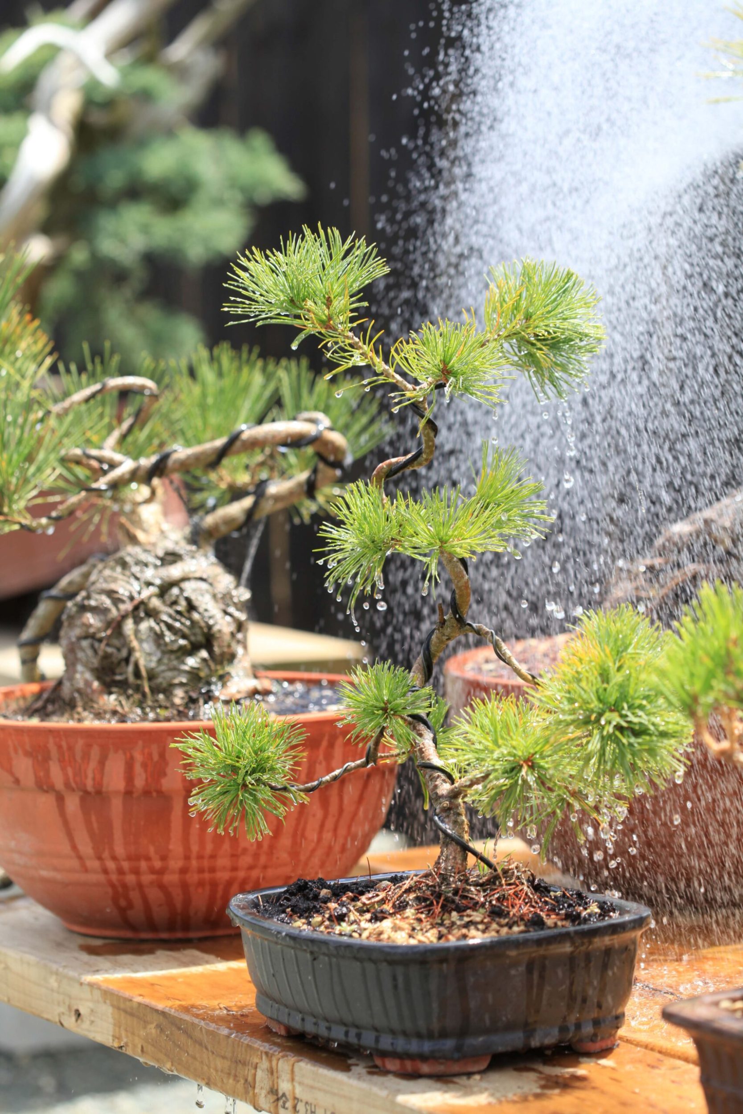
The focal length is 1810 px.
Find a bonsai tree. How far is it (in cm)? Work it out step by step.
Pixel: (445, 531)
Endpoints: (374, 251), (490, 866)
Size in pixels = √((490 − 374)² + (866 − 251)²) = 626 px
Physical size ≈ 32.3 cm
Depth = focal length × physical size ÷ size in pixels = 1810 × 32.3 ÷ 626 = 93.4 cm
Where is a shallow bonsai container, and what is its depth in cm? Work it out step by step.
Pixel: (445, 988)
Endpoints: (254, 981), (628, 992)
Size in pixels = √((628 − 254)² + (992 − 981)²) = 374 px
Physical size ≈ 18.4 cm
Depth = focal length × physical size ÷ size in pixels = 1810 × 18.4 ÷ 374 = 89.0 cm
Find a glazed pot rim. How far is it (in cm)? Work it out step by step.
Pixel: (428, 950)
Endpoints: (231, 920), (645, 927)
Size in pixels = √((645 − 231)² + (927 − 920)²) = 414 px
Physical size ≈ 20.2 cm
Depth = focal length × physical size ÷ size in pixels = 1810 × 20.2 ÷ 414 = 88.3 cm
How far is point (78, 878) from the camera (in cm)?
115.6
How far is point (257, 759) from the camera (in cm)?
94.6
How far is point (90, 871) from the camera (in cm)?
114.8
